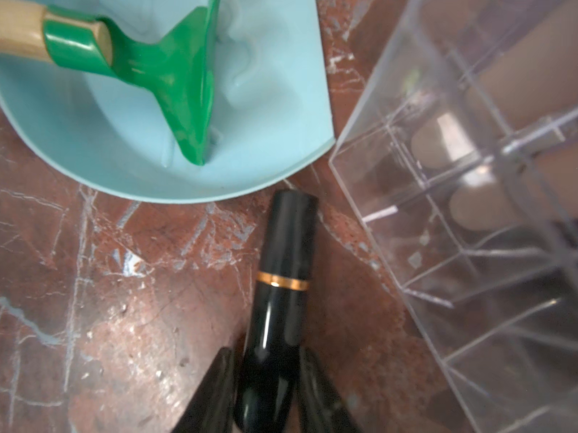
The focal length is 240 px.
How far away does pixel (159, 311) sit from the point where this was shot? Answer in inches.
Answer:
3.9
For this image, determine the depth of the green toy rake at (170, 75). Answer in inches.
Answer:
3.8
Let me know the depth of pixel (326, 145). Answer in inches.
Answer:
4.1
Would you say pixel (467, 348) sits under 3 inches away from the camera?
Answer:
no
